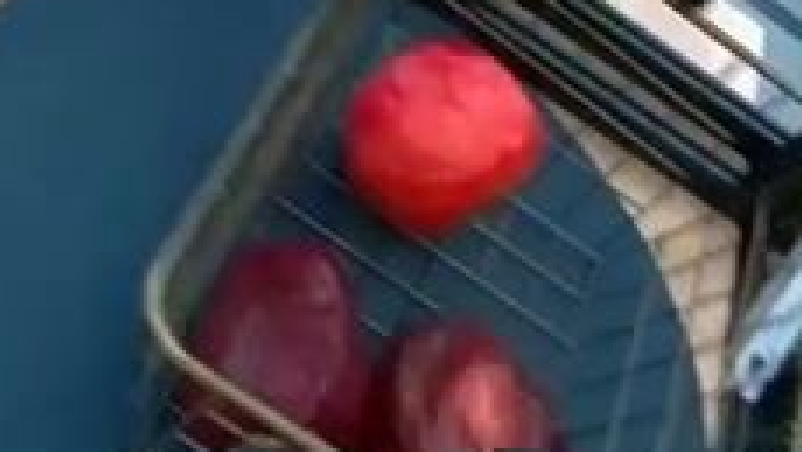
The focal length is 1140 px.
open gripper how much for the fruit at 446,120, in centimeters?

8.0 centimeters, roughly.

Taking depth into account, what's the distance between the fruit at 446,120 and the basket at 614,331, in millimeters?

~153 millimeters

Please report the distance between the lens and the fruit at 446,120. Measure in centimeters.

That's 45.8 centimeters.

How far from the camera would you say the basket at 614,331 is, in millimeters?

It's 543 millimeters away.

